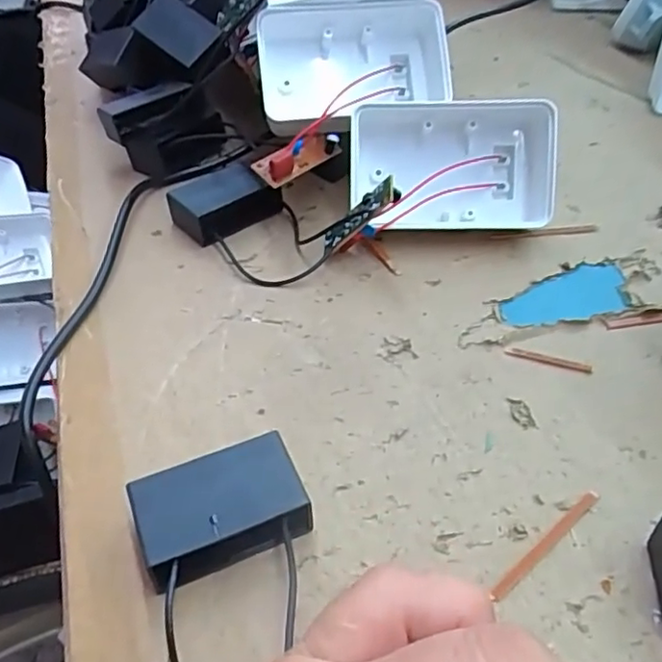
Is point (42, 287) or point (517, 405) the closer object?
point (517, 405)

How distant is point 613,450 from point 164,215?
0.231m

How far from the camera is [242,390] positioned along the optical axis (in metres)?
0.230

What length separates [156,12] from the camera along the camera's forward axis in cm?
35.4

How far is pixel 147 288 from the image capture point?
0.904 ft

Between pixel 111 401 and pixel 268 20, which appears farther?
pixel 268 20

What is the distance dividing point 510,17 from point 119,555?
0.423 metres

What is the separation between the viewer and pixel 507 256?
11.24 inches

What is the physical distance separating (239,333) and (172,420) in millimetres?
49

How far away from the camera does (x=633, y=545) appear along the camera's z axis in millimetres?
184

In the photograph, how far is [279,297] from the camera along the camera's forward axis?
270 millimetres

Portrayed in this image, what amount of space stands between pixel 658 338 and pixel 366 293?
11.8 centimetres

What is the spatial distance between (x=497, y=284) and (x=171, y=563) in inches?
6.89

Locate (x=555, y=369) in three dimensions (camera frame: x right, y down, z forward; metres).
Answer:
(0.085, 0.015, 0.235)

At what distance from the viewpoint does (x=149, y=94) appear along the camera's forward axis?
338mm

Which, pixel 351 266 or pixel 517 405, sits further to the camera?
pixel 351 266

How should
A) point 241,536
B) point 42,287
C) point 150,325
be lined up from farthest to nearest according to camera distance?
point 42,287, point 150,325, point 241,536

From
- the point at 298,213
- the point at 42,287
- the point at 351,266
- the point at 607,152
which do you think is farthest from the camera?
the point at 42,287

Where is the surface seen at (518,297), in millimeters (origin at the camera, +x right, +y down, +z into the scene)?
(80, -14, 266)

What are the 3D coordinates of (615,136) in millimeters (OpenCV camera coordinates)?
(167, -115, 366)

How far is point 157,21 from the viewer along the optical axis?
0.353 meters

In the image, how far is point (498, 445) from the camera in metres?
0.211

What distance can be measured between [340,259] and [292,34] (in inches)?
4.79
